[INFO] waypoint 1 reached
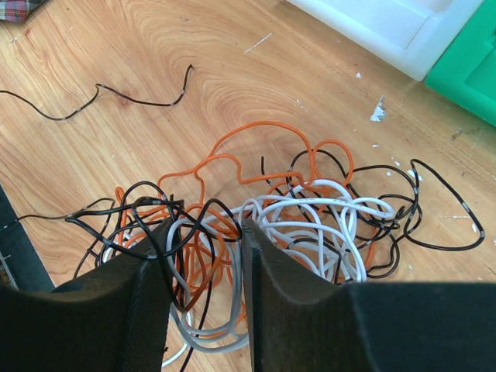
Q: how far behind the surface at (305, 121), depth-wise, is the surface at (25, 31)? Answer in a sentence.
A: How much farther the surface at (25, 31) is than the surface at (305, 121) from the camera: 67mm.
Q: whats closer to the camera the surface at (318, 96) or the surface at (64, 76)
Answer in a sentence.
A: Of the surface at (318, 96) and the surface at (64, 76), the camera is closer to the surface at (318, 96).
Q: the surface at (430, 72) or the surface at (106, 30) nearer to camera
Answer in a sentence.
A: Of the surface at (106, 30) and the surface at (430, 72), the one nearer the lens is the surface at (430, 72).
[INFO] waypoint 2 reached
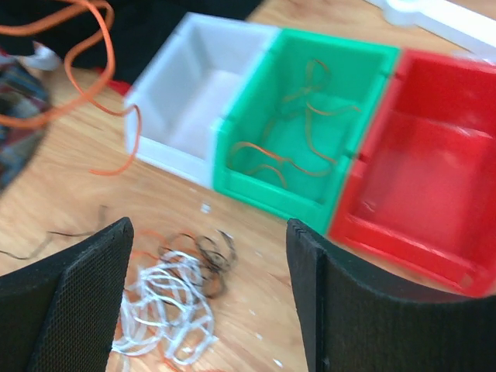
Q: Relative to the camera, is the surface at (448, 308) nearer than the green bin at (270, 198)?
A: Yes
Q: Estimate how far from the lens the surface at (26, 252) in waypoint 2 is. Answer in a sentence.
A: The camera sees the surface at (26, 252) in waypoint 2 at a depth of 383mm.
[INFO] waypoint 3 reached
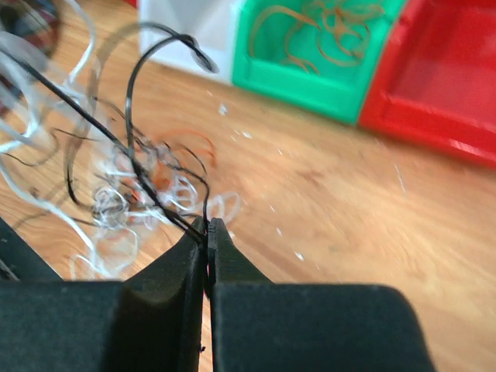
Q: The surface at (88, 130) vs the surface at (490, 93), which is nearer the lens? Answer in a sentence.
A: Depth-wise, of the surface at (88, 130) and the surface at (490, 93), the nearer is the surface at (490, 93).
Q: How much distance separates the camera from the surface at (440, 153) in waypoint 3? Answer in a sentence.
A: Along the camera's viewing axis, the surface at (440, 153) in waypoint 3 is 280mm out.
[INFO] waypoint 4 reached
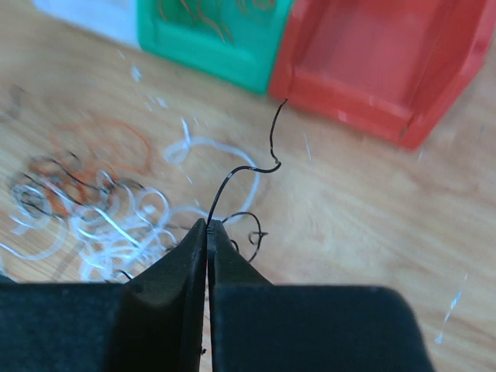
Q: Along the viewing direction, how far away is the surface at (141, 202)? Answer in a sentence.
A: From the viewpoint of this photo, the surface at (141, 202) is 293mm away.
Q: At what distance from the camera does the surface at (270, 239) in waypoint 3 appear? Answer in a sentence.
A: Relative to the camera, the surface at (270, 239) in waypoint 3 sits at a depth of 279mm.
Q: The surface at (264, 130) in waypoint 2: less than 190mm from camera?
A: No
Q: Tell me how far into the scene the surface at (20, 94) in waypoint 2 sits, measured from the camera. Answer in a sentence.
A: The distance between the lens and the surface at (20, 94) in waypoint 2 is 455mm.
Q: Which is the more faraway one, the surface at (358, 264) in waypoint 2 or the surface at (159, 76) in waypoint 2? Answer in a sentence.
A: Between the surface at (358, 264) in waypoint 2 and the surface at (159, 76) in waypoint 2, the object deeper in the scene is the surface at (159, 76) in waypoint 2.
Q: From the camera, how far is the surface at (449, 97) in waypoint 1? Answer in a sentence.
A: From where the picture was taken, the surface at (449, 97) in waypoint 1 is about 172mm away.
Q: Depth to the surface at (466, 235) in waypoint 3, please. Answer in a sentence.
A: The distance between the lens and the surface at (466, 235) in waypoint 3 is 252mm.
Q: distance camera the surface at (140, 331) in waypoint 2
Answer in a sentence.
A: In camera coordinates, the surface at (140, 331) in waypoint 2 has a depth of 319mm.
